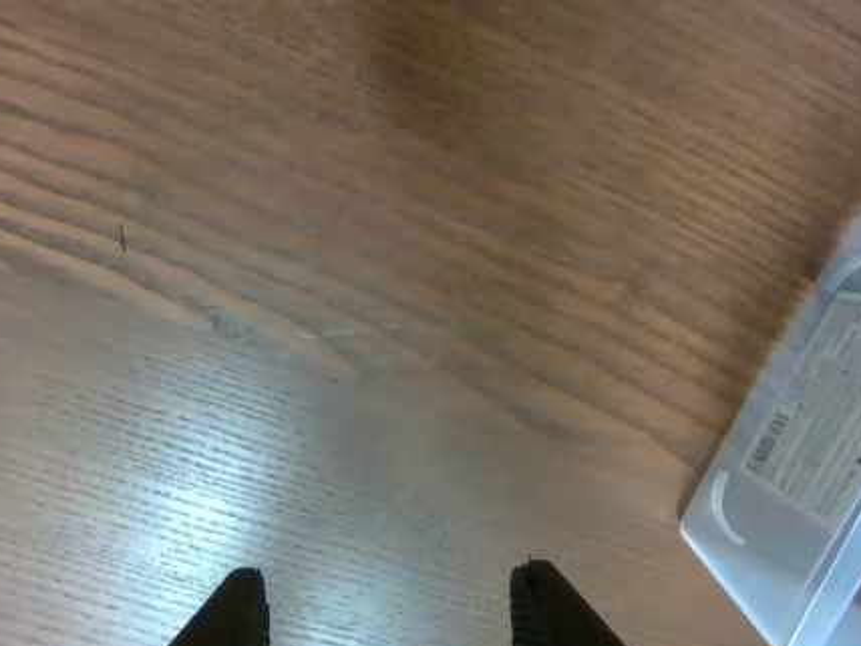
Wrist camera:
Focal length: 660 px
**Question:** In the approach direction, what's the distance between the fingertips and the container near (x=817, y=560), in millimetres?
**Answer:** Approx. 90 millimetres.

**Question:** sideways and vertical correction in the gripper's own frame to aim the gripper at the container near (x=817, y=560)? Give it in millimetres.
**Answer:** You'd move 128 millimetres right and 77 millimetres down.

